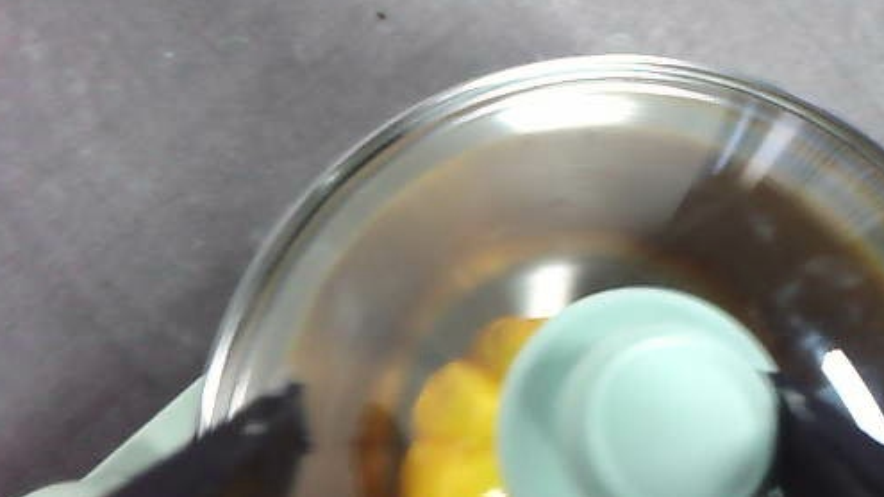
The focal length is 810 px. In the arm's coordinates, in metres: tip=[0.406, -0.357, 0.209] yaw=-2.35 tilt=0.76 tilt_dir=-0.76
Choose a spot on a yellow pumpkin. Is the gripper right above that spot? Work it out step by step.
Yellow pumpkin: at (458, 496)
Where the gripper would land: (540, 407)
Error right in the image ≈ -0.019 m
Error up in the image ≈ -0.009 m
Image right, in the arm's axes = (cos(yaw), sin(yaw)) = (cos(-2.35), sin(-2.35)) = (-0.703, -0.711)
Image up, in the arm's axes = (-sin(yaw), cos(yaw)) = (0.711, -0.703)
Move = error right × image right + error up × image up = -0.019 × (-0.703, -0.711) + (-0.009) × (0.711, -0.703) = (0.007, 0.020) m
New position = tip + move = (0.406, -0.357) + (0.007, 0.020) = (0.413, -0.337) m
Length of the move = √(0.007² + 0.020²) = 0.021 m
Lined up (within 0.02 m)? 0.021 ≥ 0.02, so no
